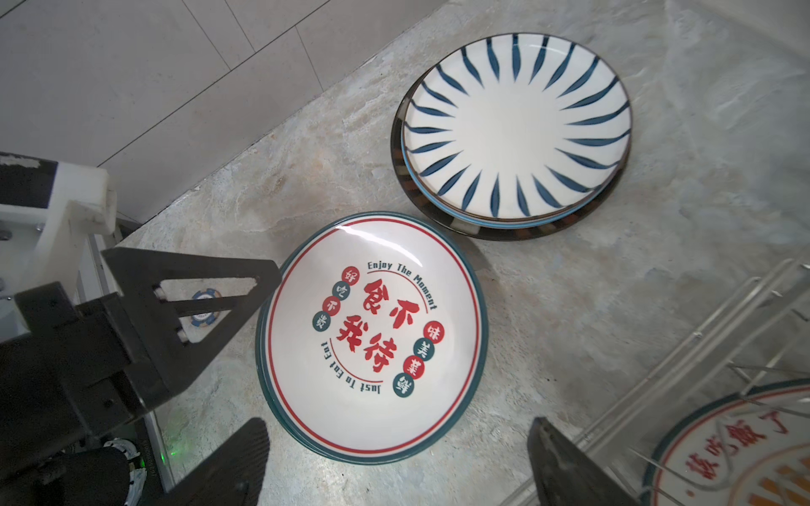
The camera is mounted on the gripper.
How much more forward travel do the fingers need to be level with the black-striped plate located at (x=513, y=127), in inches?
9.7 inches
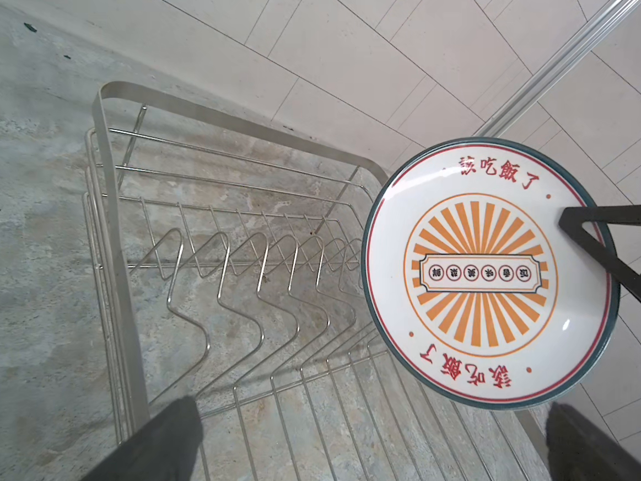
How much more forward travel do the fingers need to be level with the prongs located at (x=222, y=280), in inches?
7.6 inches
